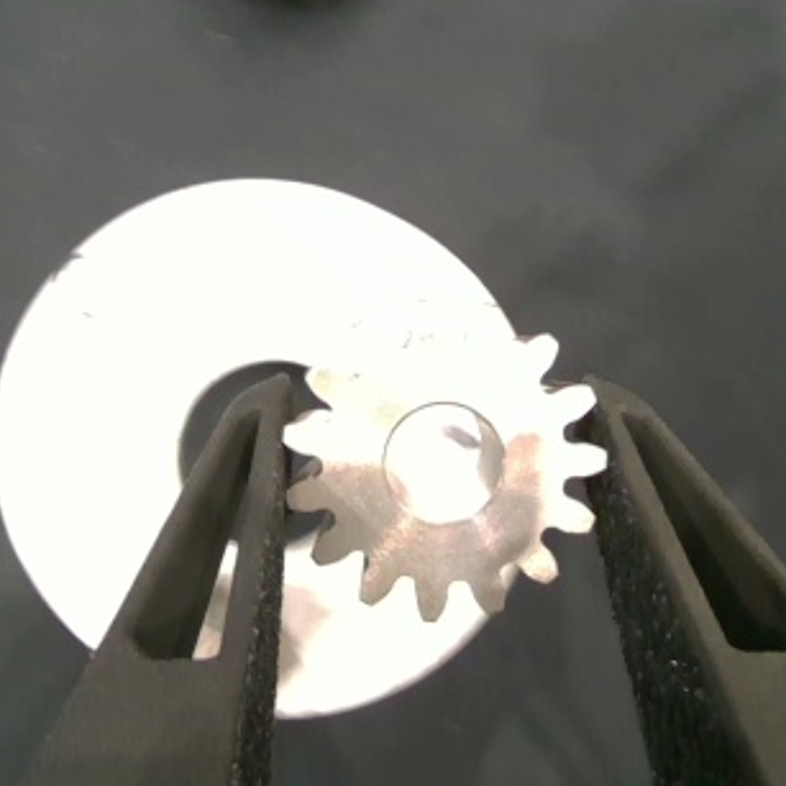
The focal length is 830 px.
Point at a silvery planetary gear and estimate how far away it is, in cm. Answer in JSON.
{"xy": [439, 444], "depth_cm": 10.9}
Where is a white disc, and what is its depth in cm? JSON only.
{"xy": [252, 272], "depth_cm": 21.2}
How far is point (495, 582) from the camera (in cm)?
10.8
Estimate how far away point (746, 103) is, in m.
0.215
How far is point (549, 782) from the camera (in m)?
0.229
